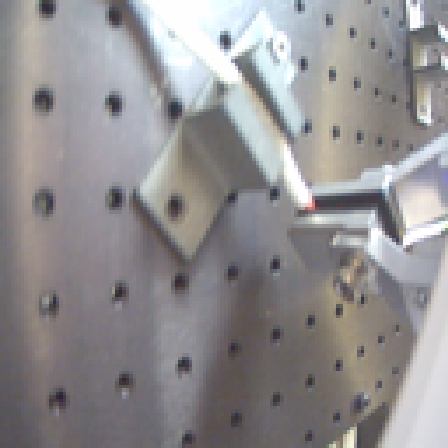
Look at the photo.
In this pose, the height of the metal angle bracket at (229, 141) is 2.9 centimeters.
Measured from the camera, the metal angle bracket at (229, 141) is 12.8 centimeters away.
